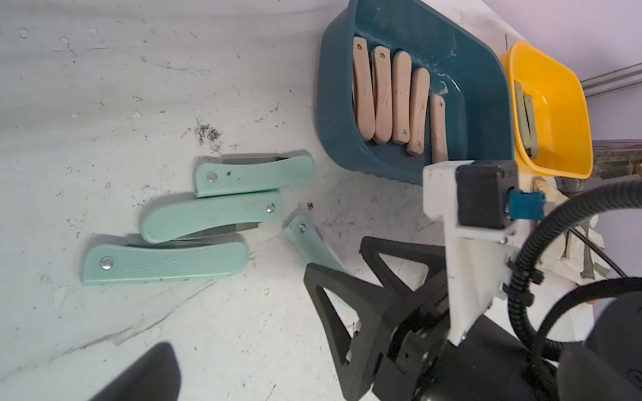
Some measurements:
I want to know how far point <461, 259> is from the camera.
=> I'd say 0.189 meters.
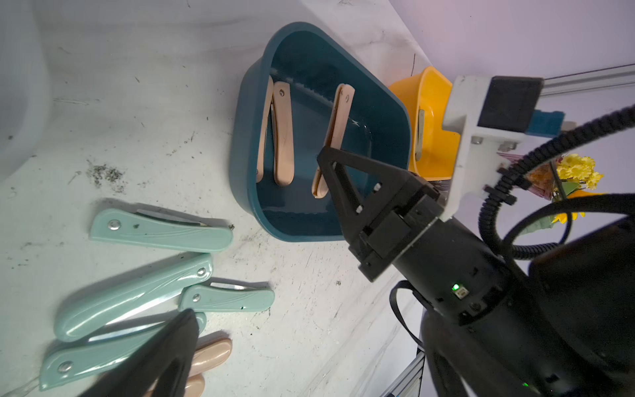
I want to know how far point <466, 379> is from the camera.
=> I'd say 0.069 meters.
